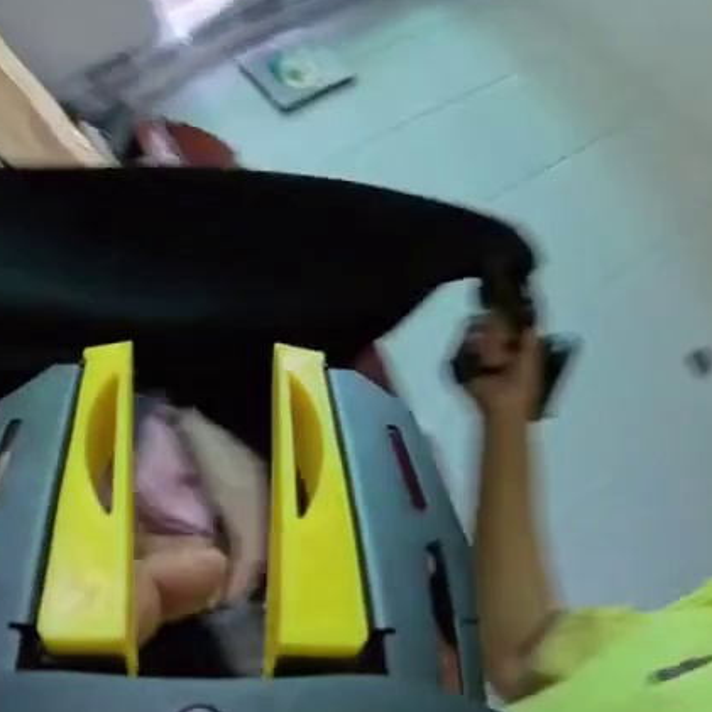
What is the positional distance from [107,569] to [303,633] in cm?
3.1

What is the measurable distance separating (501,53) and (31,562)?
114.66 inches

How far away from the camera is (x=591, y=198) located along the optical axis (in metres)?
1.996

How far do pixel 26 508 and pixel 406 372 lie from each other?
1.735 meters

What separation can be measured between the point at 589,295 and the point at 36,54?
2703 mm

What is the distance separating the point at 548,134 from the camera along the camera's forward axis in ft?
6.922

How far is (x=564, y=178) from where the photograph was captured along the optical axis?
2.029 m

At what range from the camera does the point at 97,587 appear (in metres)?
0.057

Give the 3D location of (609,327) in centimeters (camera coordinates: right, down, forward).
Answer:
(101.6, -10.9, 182.1)

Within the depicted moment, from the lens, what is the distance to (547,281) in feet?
6.168

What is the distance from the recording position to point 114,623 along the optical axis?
0.178ft

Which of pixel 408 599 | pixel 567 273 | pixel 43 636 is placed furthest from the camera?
pixel 567 273

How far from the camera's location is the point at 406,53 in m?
2.311

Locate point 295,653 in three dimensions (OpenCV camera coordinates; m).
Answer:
(-0.006, 0.043, 0.061)

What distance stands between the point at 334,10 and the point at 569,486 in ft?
8.928

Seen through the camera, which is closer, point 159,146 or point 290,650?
point 290,650

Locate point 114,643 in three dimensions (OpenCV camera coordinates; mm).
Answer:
(-31, 41, 53)

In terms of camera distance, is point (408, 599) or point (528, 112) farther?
point (528, 112)

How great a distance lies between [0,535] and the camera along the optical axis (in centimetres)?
5.7

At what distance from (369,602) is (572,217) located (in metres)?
2.209

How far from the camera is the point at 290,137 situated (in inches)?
85.02

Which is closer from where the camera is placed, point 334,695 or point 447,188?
point 334,695

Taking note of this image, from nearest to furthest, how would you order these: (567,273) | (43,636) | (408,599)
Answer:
(43,636)
(408,599)
(567,273)
